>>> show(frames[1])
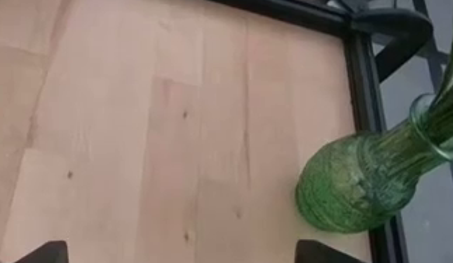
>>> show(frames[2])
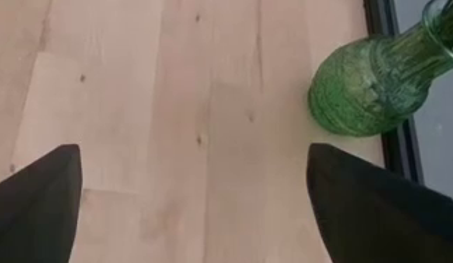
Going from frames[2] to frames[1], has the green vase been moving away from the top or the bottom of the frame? The top
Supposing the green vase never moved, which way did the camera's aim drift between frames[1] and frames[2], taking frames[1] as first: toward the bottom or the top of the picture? The bottom
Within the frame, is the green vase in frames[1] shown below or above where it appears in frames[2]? Below
